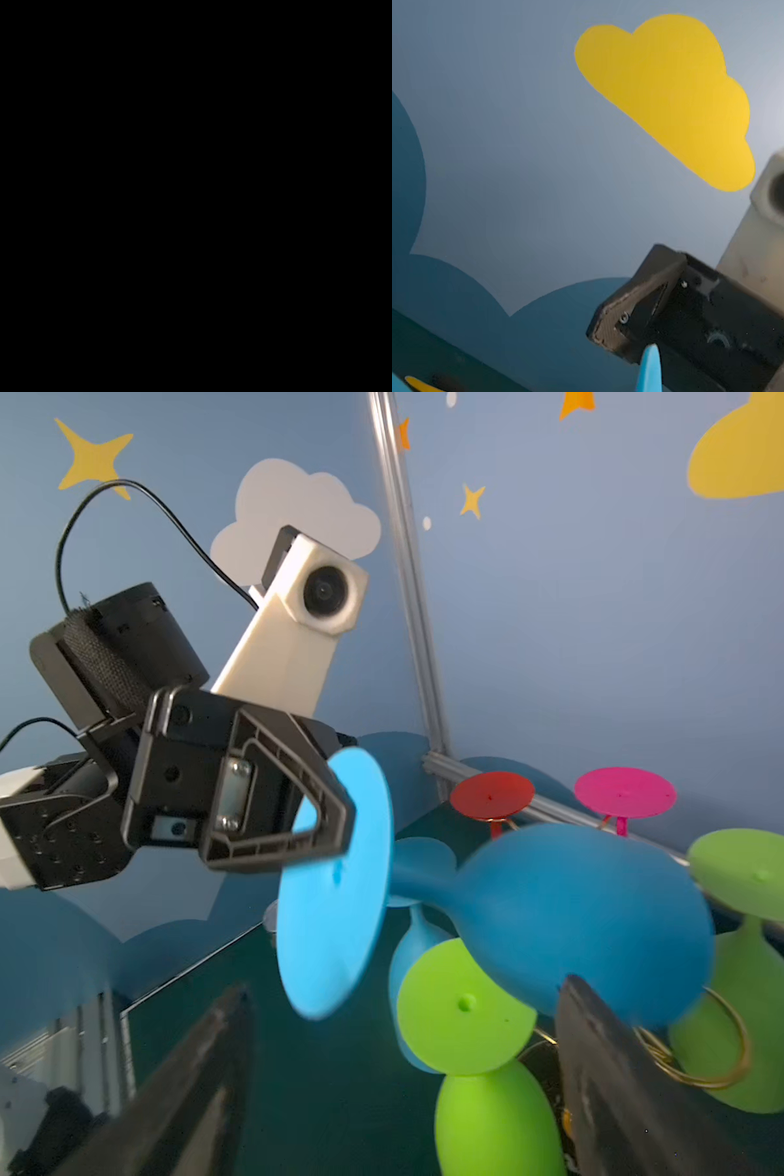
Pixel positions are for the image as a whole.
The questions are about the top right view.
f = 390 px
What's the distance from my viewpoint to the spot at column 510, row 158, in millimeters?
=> Looks like 690 millimeters.
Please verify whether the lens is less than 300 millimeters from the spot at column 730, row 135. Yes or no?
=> no
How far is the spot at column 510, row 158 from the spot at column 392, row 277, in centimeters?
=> approx 31.8 centimeters
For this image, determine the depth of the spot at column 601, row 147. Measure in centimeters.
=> Looks like 67.0 centimeters.
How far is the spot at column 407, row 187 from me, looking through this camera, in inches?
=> Roughly 28.3 inches.
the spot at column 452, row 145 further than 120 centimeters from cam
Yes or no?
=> no
